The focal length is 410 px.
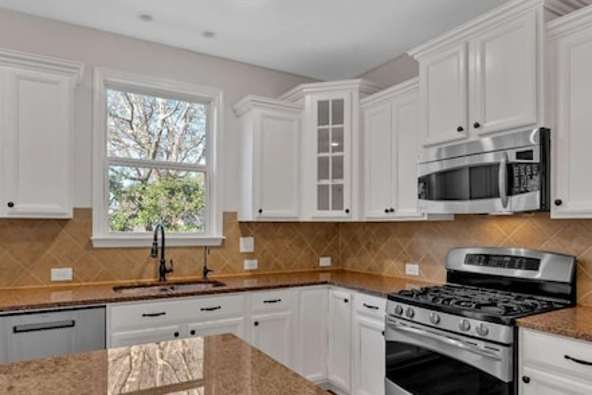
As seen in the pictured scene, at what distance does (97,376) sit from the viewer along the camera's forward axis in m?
1.14

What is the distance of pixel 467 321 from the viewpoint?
211cm

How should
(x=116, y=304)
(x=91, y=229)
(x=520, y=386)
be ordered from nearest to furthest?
(x=520, y=386)
(x=116, y=304)
(x=91, y=229)

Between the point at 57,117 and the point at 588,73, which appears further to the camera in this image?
the point at 57,117

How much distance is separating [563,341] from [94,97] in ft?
10.7

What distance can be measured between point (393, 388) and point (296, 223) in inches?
70.5

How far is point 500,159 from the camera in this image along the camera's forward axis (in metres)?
2.38

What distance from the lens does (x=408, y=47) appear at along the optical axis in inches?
139

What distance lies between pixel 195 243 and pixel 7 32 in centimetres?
198

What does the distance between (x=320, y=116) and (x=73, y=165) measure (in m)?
1.99

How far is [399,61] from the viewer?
370cm

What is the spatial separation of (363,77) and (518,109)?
198 cm

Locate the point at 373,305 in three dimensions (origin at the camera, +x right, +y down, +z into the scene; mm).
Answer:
(535, 756, 2826)

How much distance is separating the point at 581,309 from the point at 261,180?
7.53 feet

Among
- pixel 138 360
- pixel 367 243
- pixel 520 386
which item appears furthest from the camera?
pixel 367 243

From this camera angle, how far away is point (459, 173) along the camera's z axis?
8.61 ft

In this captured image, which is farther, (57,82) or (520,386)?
(57,82)

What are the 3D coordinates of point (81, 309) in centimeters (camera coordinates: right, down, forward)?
(-129, 67, 232)

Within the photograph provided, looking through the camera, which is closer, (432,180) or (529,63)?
(529,63)

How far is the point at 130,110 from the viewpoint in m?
3.29

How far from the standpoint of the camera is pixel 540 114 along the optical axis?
2242mm

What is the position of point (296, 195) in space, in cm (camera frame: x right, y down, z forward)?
(-1, -1, 355)

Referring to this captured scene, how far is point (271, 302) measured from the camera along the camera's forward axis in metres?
3.03
